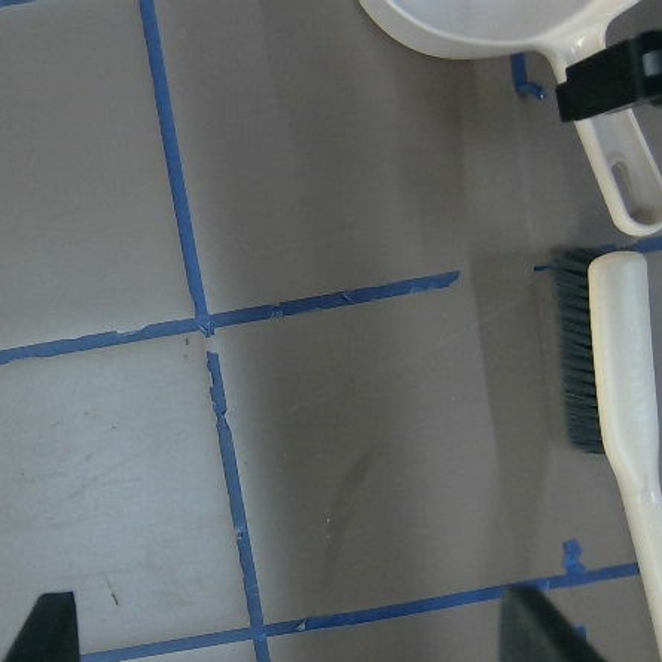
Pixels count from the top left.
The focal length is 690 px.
Relative to the jaws, the side-to-side position of the brush handle @ <661, 569> is 272 millimetres to the right.
The fingertips would draw even with the brush handle @ <661, 569> after a forward move of 282 millimetres.
